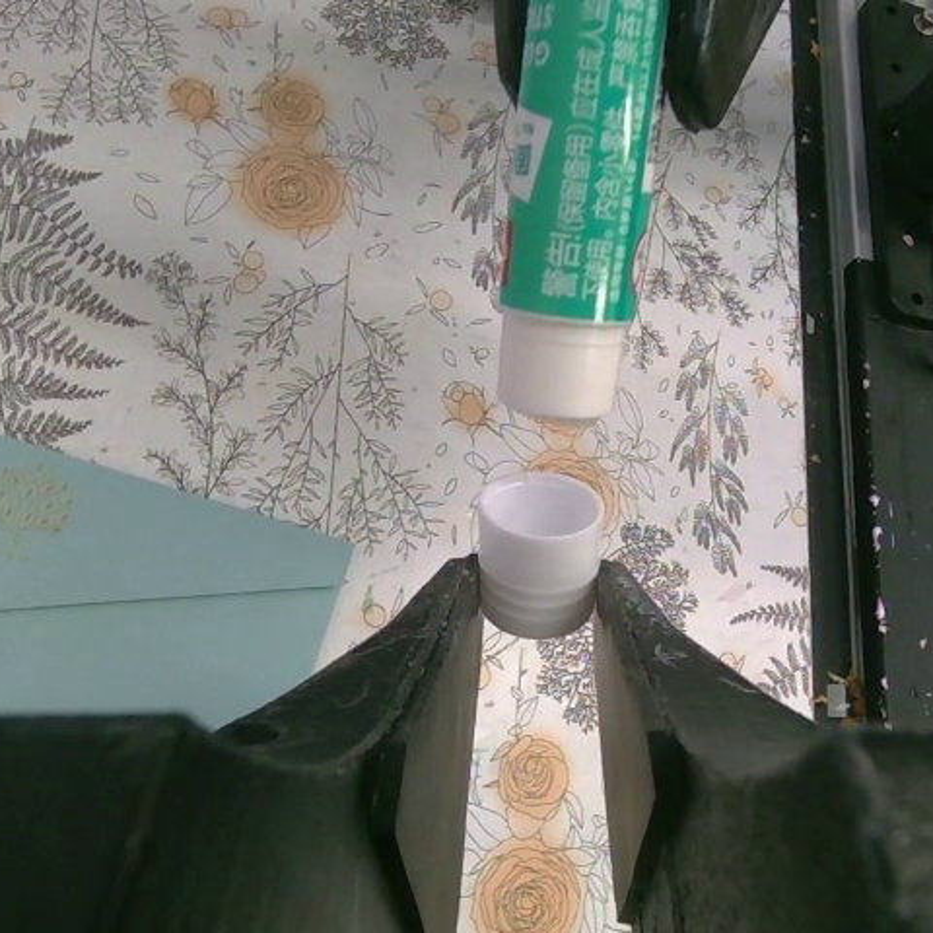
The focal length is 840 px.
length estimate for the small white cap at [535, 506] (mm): 27
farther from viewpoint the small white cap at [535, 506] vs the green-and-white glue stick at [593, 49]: small white cap
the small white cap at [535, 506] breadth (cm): 2
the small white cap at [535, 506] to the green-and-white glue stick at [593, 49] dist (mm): 65
